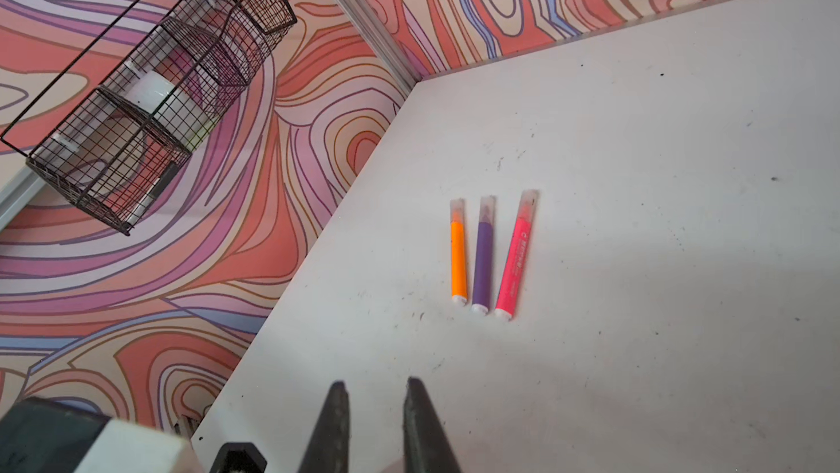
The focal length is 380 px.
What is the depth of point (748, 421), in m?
0.216
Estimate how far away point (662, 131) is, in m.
0.360
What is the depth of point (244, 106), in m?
0.669
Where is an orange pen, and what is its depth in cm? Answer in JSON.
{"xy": [460, 291], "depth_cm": 38.9}
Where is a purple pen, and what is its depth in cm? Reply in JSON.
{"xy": [482, 260], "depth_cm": 39.4}
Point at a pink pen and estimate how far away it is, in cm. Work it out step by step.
Location: (521, 236)
Edges: (502, 318), (532, 190)
Size in pixels = sqrt((532 - 502)^2 + (318 - 190)^2) = 131 px
Physical size ≈ 13.2 cm
Depth = focal length * physical size / size in pixels = 380 * 13.2 / 131 = 38.3 cm
